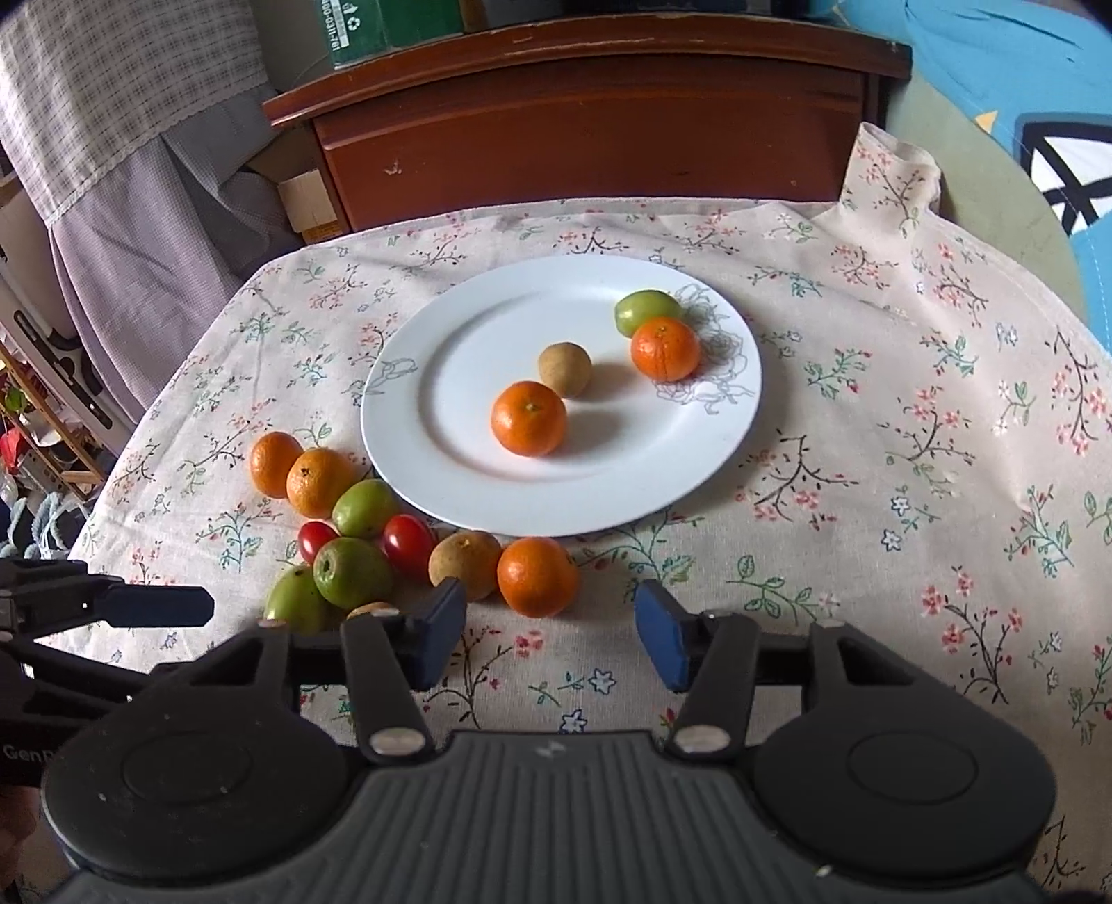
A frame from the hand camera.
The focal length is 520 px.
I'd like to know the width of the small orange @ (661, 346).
0.033 m.
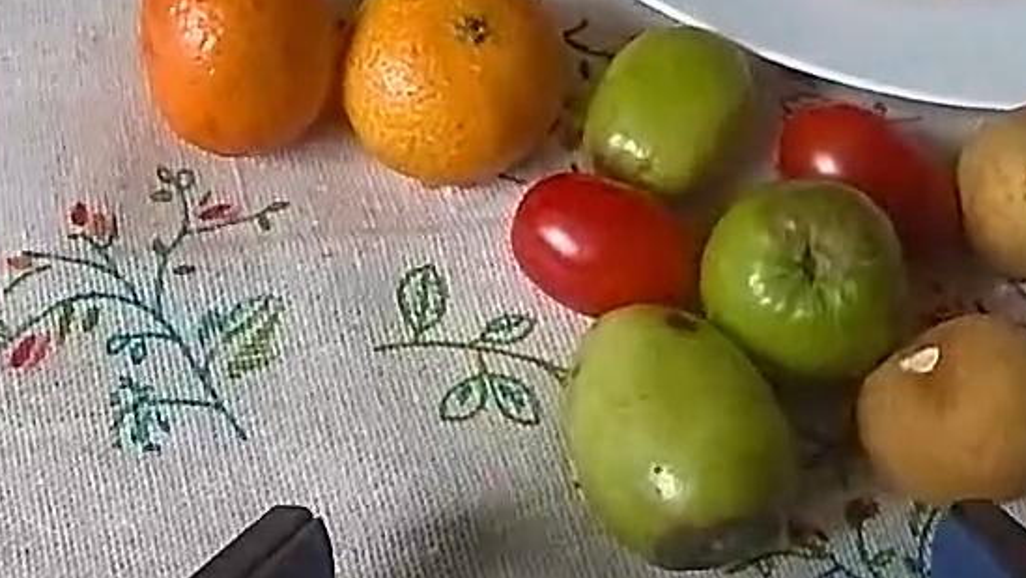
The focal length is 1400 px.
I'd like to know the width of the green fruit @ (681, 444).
0.027 m.
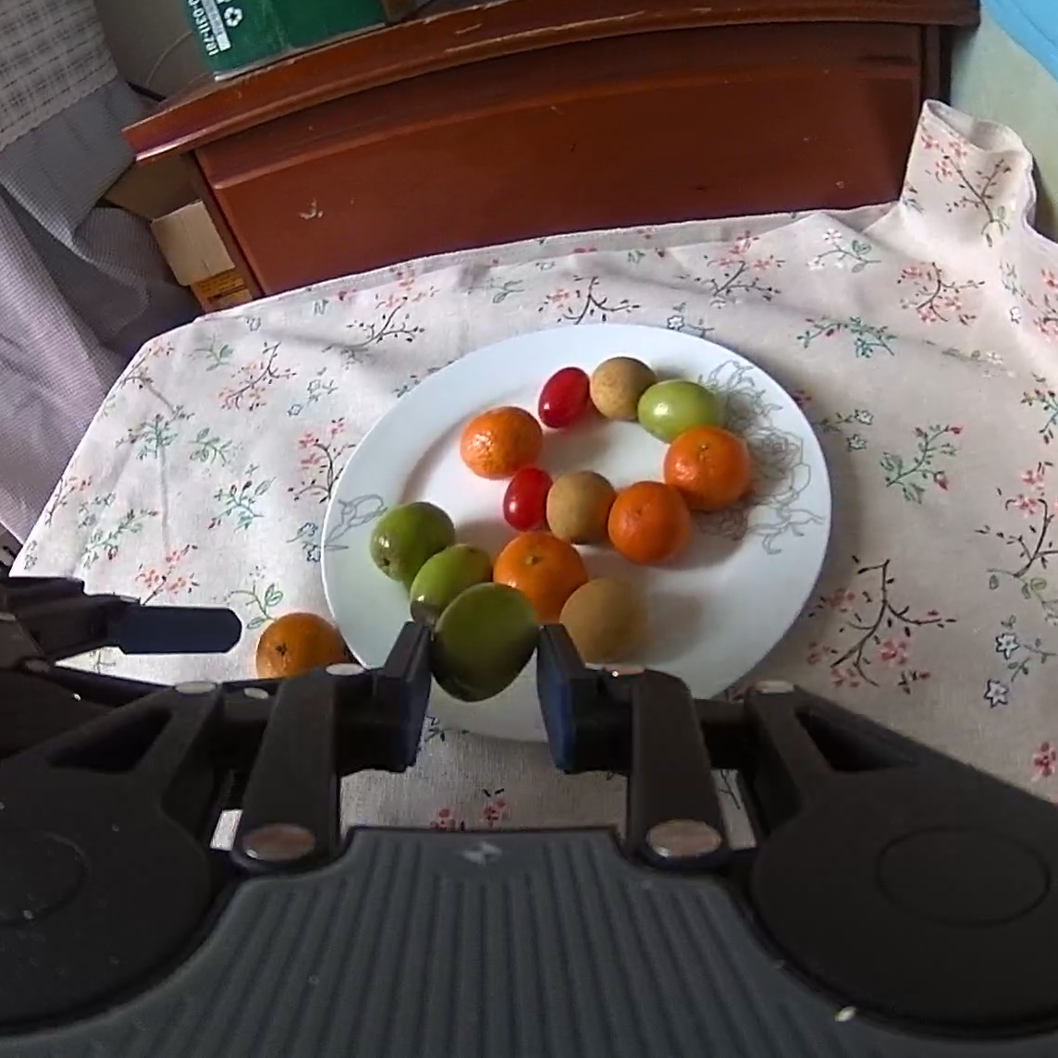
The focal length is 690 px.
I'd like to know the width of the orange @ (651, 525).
0.030 m.
